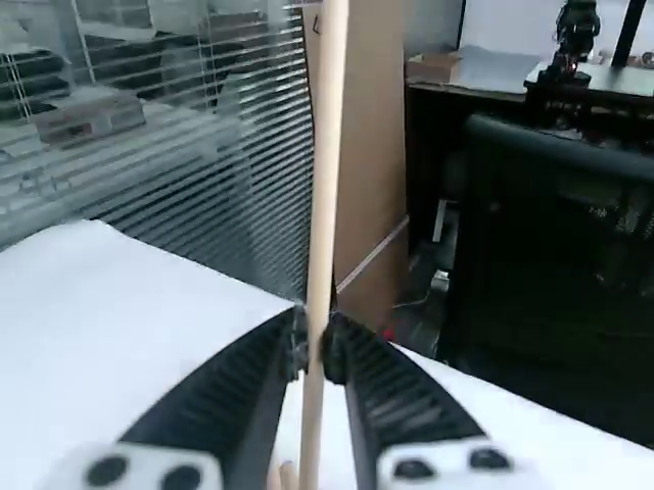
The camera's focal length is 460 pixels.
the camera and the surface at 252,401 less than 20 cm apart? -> Yes.
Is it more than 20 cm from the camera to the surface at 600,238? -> Yes.
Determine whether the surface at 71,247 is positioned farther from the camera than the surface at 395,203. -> No.
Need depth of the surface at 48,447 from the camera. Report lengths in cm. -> 36.6 cm.
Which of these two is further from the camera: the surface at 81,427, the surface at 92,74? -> The surface at 92,74.
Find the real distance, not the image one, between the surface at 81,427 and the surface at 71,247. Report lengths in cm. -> 30.6 cm.
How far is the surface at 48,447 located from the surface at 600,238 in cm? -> 54.9 cm.
